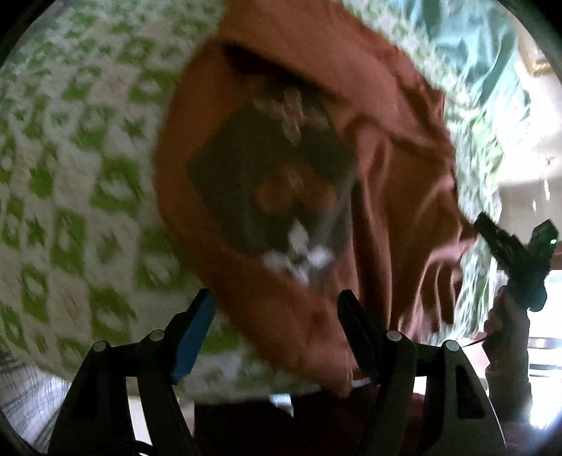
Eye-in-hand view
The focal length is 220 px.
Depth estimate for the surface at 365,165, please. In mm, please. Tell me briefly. 217 millimetres from the camera.
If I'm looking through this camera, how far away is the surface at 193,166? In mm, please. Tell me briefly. Estimated at 146 millimetres.
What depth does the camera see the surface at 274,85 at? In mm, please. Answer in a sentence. Its depth is about 174 millimetres.
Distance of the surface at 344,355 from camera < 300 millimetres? Yes.
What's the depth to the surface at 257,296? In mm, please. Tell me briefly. About 156 millimetres from the camera.
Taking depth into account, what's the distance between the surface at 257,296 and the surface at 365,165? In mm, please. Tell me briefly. Approximately 178 millimetres.
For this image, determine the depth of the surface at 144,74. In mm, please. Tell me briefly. 127 millimetres, roughly.
